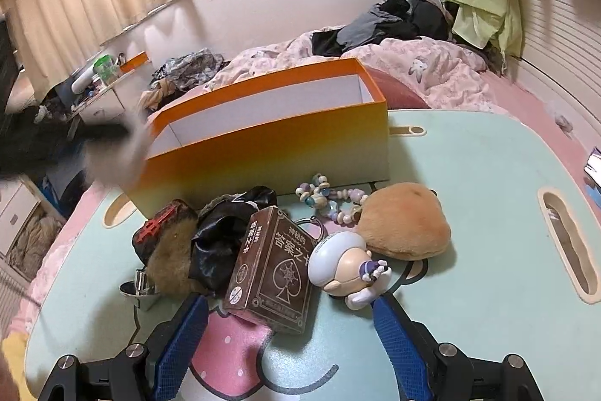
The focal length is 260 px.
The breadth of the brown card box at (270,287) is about 3.7 centimeters.
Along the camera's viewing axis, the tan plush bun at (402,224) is 12.7 centimeters out.
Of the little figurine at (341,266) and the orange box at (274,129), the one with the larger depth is the orange box.
